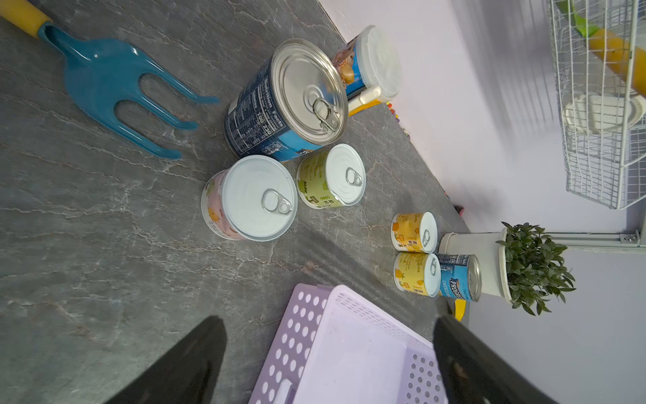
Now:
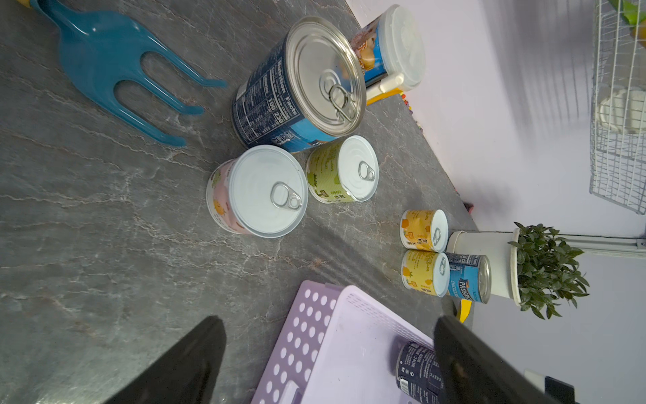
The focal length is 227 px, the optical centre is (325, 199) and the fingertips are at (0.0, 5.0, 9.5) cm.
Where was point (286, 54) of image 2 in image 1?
[272, 73]
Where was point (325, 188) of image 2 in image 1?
[315, 194]
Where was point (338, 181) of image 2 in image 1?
[327, 187]
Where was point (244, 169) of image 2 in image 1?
[236, 178]
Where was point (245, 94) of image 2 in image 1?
[236, 109]
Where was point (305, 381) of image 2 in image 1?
[298, 378]
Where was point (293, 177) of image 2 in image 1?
[283, 184]
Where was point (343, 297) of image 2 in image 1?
[333, 296]
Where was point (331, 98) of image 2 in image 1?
[315, 111]
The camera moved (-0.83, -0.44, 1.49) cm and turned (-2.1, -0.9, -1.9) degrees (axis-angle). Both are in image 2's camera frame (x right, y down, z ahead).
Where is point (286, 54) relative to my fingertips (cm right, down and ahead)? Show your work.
Same point in image 1: (272, 73)
Lens distortion: small
Without the rotation = (272, 73) rotated by (2.1, 0.9, 1.9) degrees = (279, 61)
Disparity in x = 279 − 286 = -7 px, too small to triangulate
Depth ≈ 15.6 cm
Right of the camera ≈ -2.7 cm
Down from the camera ≈ -9.3 cm
From the fingertips = (right, down, depth) − fingertips = (-2.7, -9.3, 15.6) − (0.0, 5.0, 9.5) = (-2.7, -14.3, 6.1) cm
Would closing now pinch that exact spot? no
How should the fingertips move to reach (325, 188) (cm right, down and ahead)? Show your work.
Same point in image 1: (315, 194)
Lens distortion: small
Without the rotation = (315, 194) rotated by (2.1, 0.9, 1.9) degrees = (319, 185)
Disparity in x = 319 − 325 = -6 px, too small to triangulate
Depth ≈ 28.0 cm
Right of the camera = (x − centre x) × depth / focal length = (325 − 325) × 28.0 / 227 = 0.0 cm
Down from the camera = (y − centre y) × depth / focal length = (188 − 199) × 28.0 / 227 = -1.4 cm
From the fingertips = (right, down, depth) − fingertips = (0.0, -1.4, 28.0) − (0.0, 5.0, 9.5) = (0.0, -6.4, 18.5) cm
Would closing now pinch that exact spot? no
